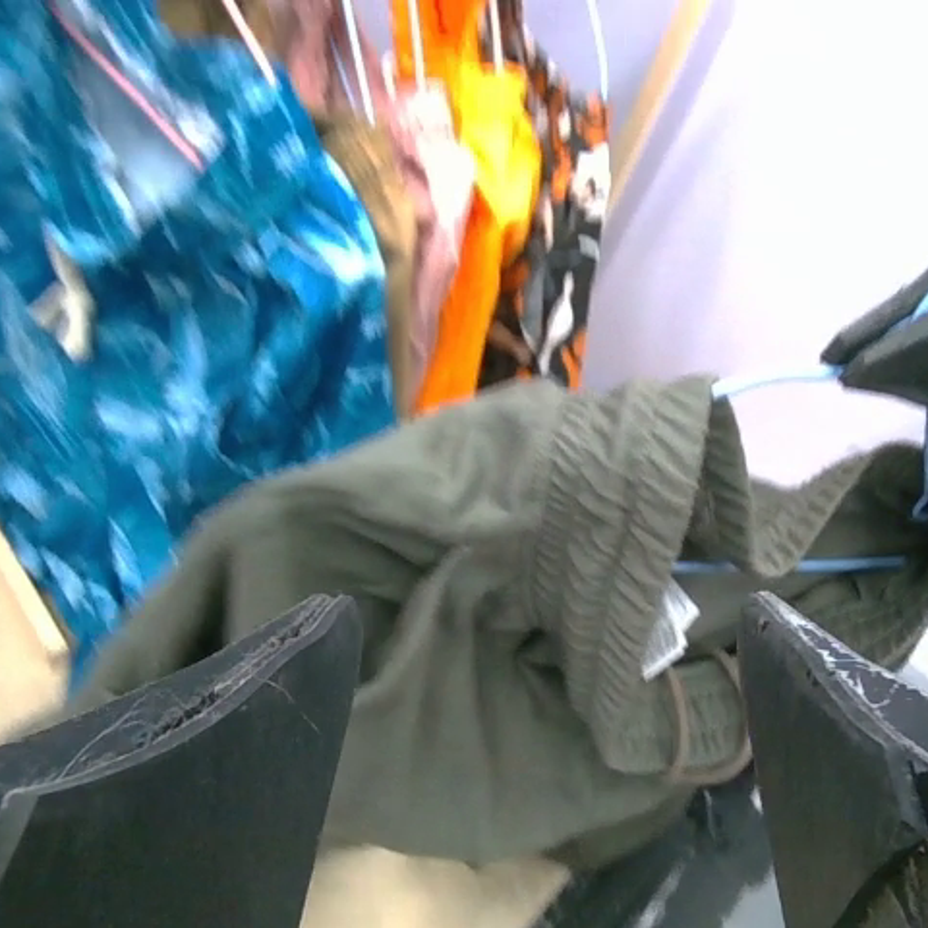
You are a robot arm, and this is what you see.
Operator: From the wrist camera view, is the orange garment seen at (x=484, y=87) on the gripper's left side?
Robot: Yes
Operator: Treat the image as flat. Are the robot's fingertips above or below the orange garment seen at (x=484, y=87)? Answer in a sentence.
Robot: In the image, the robot's fingertips are below the orange garment seen at (x=484, y=87).
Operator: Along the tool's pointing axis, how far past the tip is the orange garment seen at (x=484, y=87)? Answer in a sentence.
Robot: The remaining forward travel before the fingers are even with the orange garment seen at (x=484, y=87) is 434 mm.
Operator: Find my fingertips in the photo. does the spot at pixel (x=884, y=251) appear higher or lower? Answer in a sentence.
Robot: The spot at pixel (x=884, y=251) is higher in the photo.
